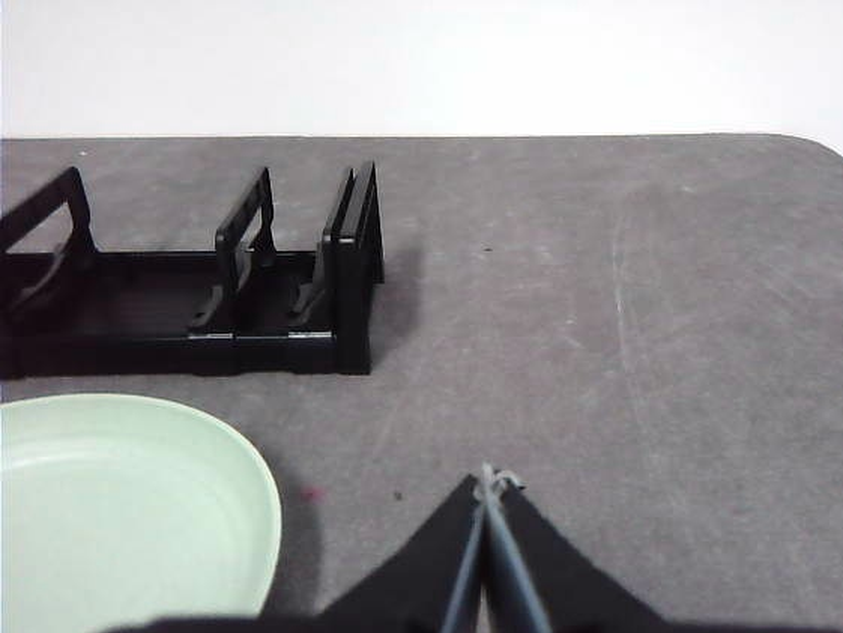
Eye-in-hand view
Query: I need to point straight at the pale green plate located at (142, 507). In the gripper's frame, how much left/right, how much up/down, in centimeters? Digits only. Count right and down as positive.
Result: (-14.4, 8.5)
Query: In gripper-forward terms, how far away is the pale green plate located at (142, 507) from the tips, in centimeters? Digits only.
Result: 13.4
